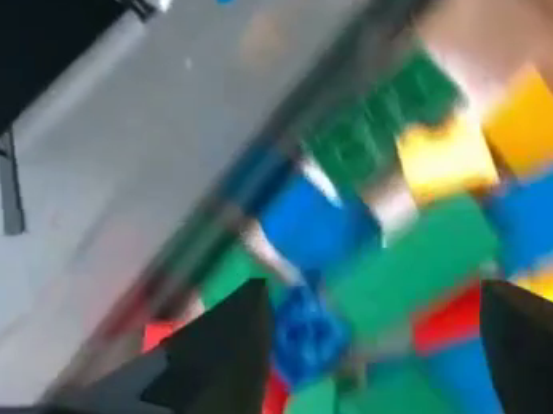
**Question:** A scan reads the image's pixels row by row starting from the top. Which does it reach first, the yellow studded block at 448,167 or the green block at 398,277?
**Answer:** the yellow studded block

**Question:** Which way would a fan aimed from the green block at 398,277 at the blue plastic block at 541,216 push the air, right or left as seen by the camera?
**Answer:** right

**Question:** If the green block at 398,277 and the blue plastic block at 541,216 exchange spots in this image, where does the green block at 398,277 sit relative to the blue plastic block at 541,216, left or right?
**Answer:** right

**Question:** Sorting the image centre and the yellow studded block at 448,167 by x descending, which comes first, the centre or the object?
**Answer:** the object

